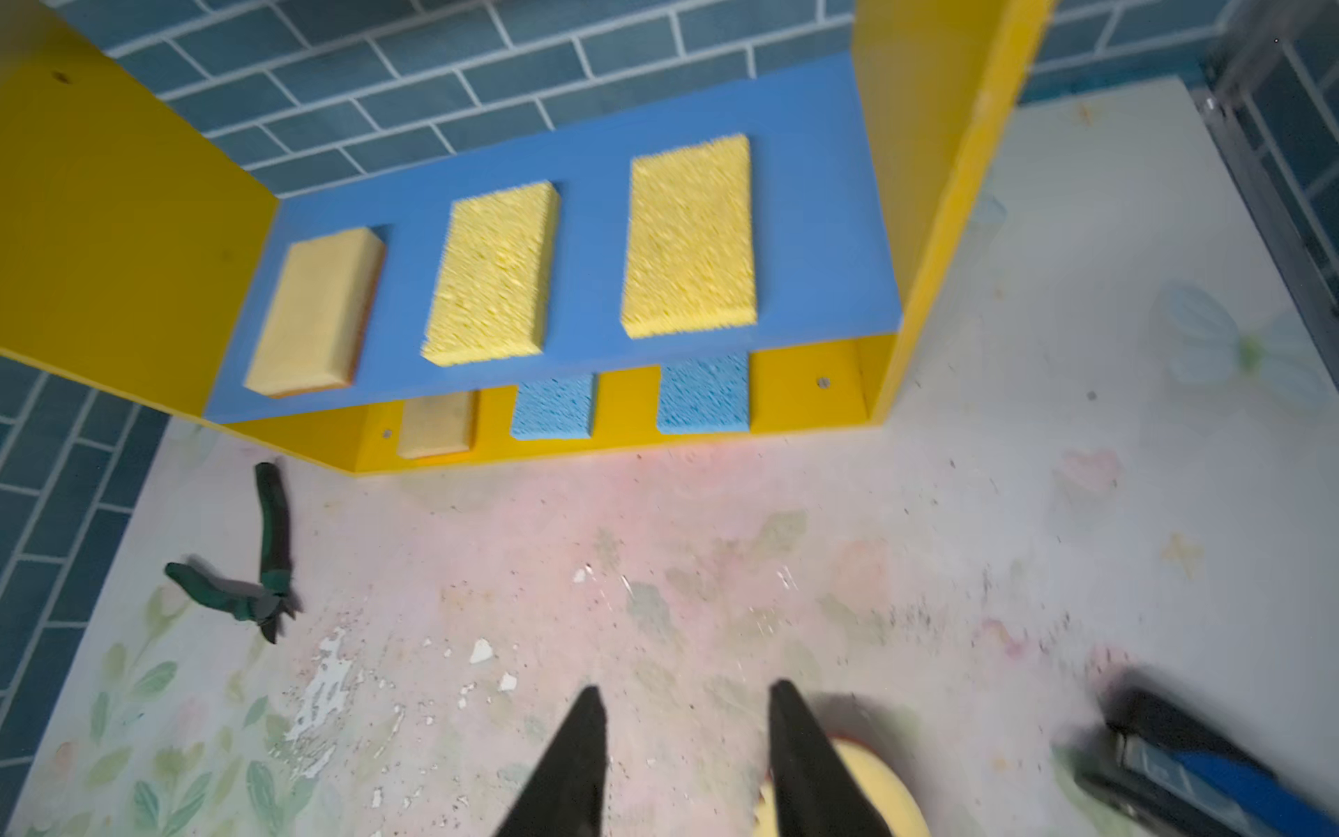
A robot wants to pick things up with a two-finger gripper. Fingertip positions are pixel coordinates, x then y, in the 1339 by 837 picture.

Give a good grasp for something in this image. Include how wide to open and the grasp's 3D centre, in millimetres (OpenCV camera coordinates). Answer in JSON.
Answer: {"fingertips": [[623, 251], [764, 227]], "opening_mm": 90, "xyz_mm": [6, -116, 294]}

